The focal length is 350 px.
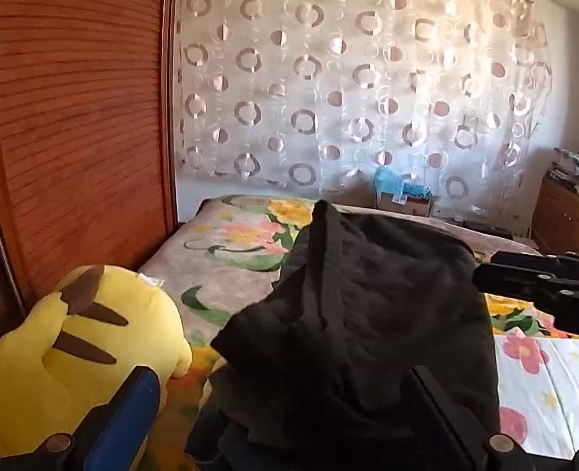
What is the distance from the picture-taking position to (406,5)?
4.969 ft

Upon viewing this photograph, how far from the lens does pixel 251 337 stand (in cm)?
12.4

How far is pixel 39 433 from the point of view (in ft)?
0.808

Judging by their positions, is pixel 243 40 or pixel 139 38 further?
pixel 243 40

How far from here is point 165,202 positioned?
43.58 inches

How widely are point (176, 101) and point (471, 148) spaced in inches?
66.63

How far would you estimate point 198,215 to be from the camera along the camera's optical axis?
45.59 inches

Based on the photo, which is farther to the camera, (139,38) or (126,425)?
(139,38)

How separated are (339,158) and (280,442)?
1.888m

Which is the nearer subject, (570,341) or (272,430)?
(272,430)

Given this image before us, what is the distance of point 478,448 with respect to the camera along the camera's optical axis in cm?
6.3

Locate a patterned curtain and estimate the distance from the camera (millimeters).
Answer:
(345,72), 1720 millimeters

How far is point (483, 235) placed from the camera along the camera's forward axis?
1.337 metres

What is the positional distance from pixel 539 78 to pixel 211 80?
189.7 cm

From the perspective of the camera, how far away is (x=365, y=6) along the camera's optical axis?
5.086ft

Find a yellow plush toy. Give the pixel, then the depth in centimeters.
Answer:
(73, 355), 36.3 centimeters

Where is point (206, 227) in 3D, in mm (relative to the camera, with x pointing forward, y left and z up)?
(1057, 255, 28)

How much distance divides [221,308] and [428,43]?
174.1 centimetres

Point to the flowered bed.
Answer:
(571,411)

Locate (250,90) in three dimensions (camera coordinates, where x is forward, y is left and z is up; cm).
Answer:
(181.1, 20.5, 80.4)
